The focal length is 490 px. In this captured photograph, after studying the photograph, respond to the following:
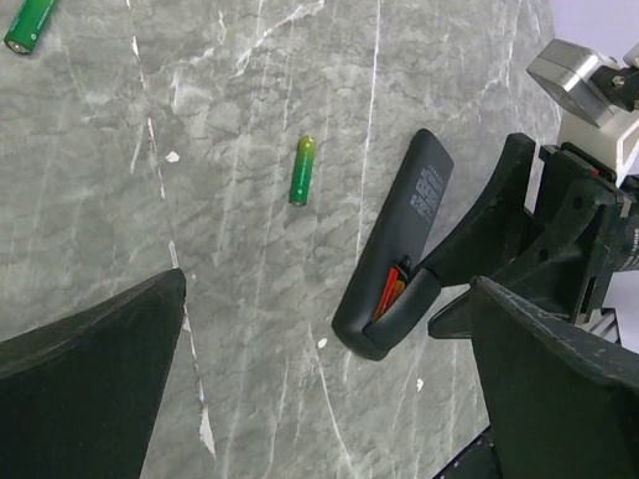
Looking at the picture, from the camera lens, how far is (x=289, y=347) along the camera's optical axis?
28.8cm

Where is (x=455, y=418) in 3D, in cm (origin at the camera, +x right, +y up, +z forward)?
(11.2, -14.7, 39.5)

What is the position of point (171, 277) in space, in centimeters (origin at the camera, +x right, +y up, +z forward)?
(-4.3, -1.1, 14.3)

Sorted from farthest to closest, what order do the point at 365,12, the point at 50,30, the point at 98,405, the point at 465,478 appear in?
the point at 465,478 > the point at 365,12 > the point at 50,30 > the point at 98,405

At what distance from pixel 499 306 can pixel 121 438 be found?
93 millimetres

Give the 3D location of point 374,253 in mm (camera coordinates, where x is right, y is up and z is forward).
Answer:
(38, -9, 328)

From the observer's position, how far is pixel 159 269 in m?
0.24

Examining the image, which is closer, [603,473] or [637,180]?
[603,473]

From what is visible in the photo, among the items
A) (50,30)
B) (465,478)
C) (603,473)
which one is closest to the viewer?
(603,473)

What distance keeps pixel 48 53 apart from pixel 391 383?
0.929 feet

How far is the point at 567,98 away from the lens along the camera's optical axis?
0.800ft

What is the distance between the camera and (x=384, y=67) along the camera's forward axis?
0.37 meters

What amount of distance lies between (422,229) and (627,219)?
0.469 feet

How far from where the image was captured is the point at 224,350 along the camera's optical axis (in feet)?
0.85

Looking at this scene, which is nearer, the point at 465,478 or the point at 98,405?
the point at 98,405

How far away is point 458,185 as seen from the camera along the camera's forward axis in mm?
432

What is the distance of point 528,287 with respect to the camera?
0.868 feet

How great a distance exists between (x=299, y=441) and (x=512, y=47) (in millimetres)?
481

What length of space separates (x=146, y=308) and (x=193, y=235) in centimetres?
13.3

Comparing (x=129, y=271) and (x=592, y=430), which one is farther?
(x=129, y=271)

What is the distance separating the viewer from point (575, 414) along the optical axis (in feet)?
0.26

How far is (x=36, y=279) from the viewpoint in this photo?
0.20 metres

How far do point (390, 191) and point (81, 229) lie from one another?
0.701 feet
